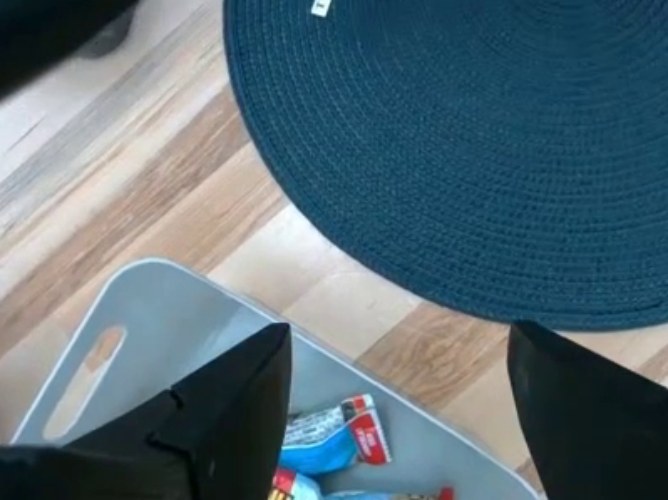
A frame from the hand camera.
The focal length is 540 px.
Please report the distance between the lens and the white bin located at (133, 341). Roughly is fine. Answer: That's 26cm.
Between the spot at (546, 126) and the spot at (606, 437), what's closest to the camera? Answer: It looks like the spot at (606, 437) is nearer.
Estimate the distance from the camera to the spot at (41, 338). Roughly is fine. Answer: Around 32cm.
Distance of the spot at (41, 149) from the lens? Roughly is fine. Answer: Roughly 33cm.
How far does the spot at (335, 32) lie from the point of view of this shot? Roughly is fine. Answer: 31cm, roughly.
